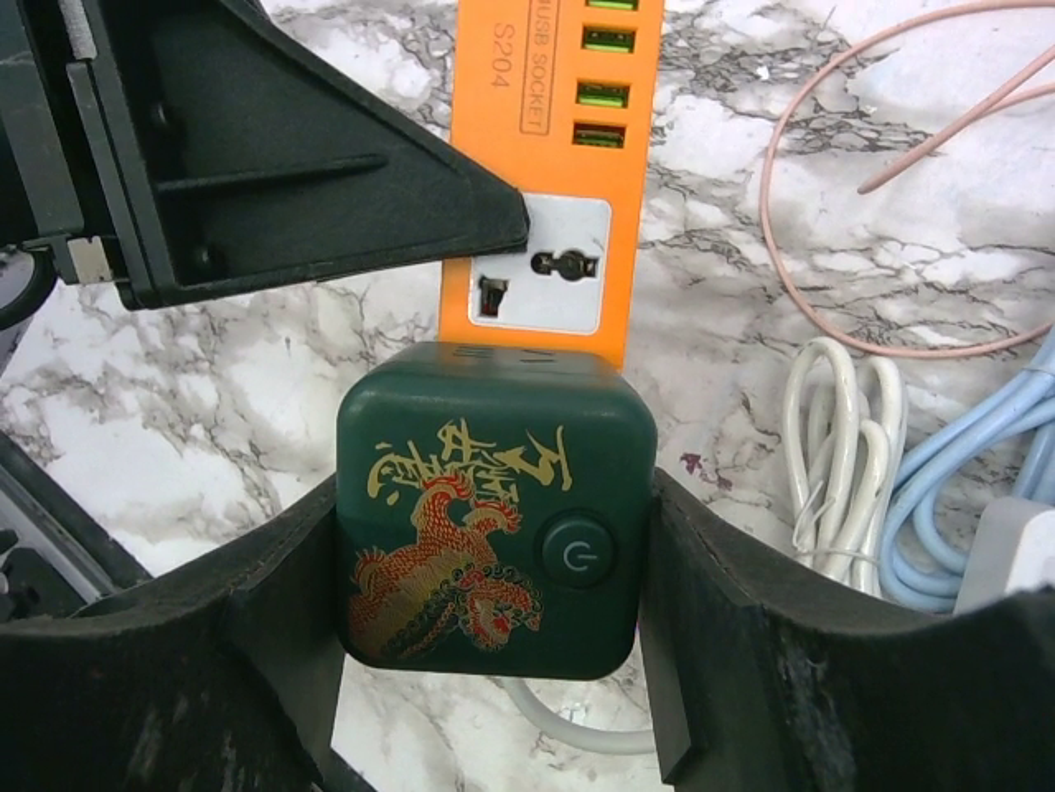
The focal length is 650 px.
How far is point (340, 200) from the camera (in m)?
0.148
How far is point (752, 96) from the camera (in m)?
0.316
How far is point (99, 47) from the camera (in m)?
0.124
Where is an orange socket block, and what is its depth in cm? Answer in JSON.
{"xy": [554, 75], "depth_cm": 15.4}
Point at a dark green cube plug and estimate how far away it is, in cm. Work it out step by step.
Location: (497, 466)
Opposite edges: (337, 500), (647, 522)
Size in pixels = sqrt((647 - 337)^2 + (522 - 500)^2) = 311 px
Physical size: about 5.4 cm
Distance = focal length * physical size / size in pixels = 650 * 5.4 / 311 = 11.3 cm
